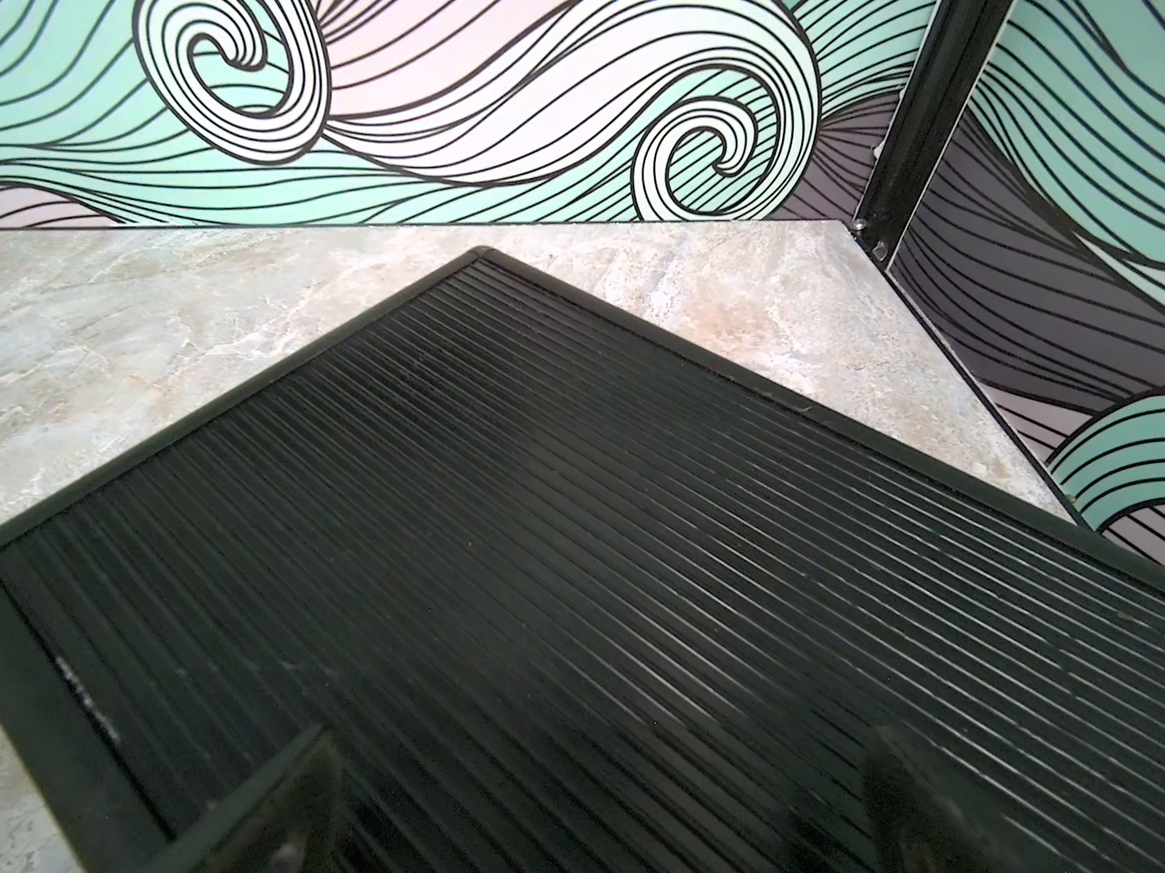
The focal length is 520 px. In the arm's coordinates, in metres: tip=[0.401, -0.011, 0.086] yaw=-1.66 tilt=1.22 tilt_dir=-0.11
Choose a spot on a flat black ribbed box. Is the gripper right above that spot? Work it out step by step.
Flat black ribbed box: at (599, 523)
Spot straight below the gripper: (585, 794)
Offset right in the picture ~ 0.003 m
Offset up in the picture ~ 0.067 m
Picture right, in the arm's axes = (cos(yaw), sin(yaw)) = (cos(-1.66), sin(-1.66)) = (-0.089, -0.996)
Picture up, in the arm's axes = (-sin(yaw), cos(yaw)) = (0.996, -0.089)
Move = offset right * picture right + offset up * picture up = 0.003 * (-0.089, -0.996) + 0.067 * (0.996, -0.089) = (0.066, -0.009) m
New position = tip + move = (0.401, -0.011) + (0.066, -0.009) = (0.467, -0.020) m
Distance to move = sqrt(0.066**2 + (-0.009)**2) = 0.067 m
Lined up (within 0.02 m)? 0.067 >= 0.02, so no
